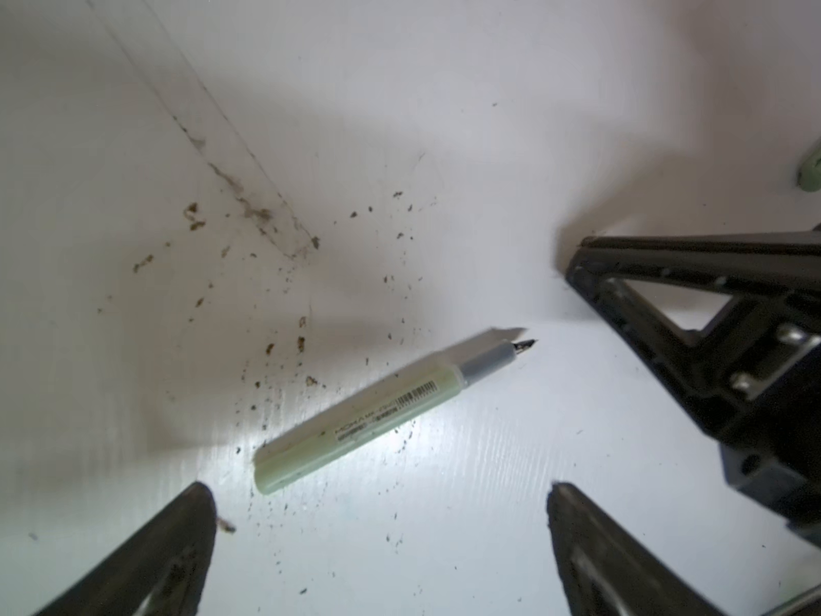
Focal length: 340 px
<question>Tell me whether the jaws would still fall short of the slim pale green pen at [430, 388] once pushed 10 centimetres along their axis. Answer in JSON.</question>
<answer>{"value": false}</answer>
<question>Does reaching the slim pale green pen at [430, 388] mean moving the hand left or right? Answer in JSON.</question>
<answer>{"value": "right"}</answer>
